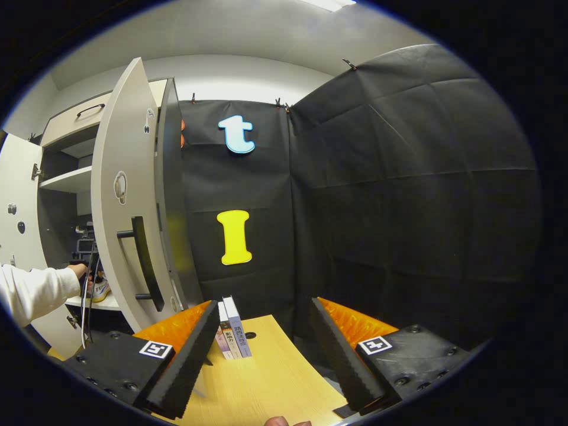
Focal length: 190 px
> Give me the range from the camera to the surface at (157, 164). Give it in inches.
Close to 14.4 in.
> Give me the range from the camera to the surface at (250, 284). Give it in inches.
Close to 39.9 in.
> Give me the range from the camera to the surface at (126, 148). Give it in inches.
Close to 8.0 in.
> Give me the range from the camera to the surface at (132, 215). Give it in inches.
Close to 8.8 in.
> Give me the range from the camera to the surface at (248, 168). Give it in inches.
Close to 40.7 in.
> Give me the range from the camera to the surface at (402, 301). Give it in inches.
Close to 20.9 in.
